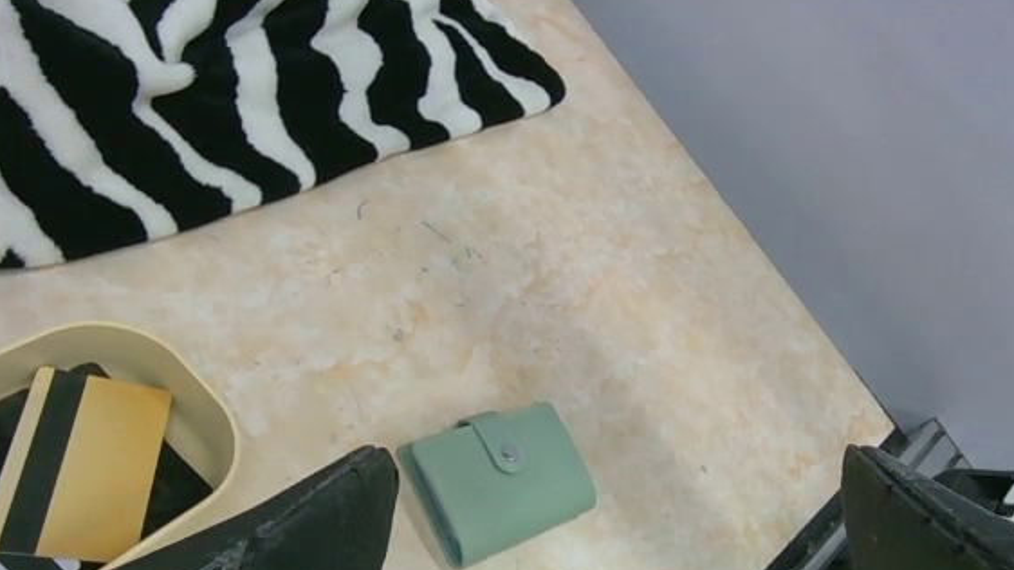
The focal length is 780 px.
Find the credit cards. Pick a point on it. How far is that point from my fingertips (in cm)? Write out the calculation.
Where the fingertips would meet: pixel (615, 466), depth ~ 14.9 cm
Credit cards: pixel (78, 462), depth ~ 33.0 cm
Ahead = object depth - fingertip depth = 33.0 - 14.9 = 18.1 cm
Right of the fingertips ~ -23.0 cm
Down from the fingertips ~ 2.3 cm
Total distance = sqrt(ahead**2 + right**2 + down**2) = sqrt(18.1**2 + (-23.0)**2 + 2.3**2) = 29.4 cm
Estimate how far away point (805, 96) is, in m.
0.816
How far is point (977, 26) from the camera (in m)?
0.704
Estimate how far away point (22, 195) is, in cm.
36.8
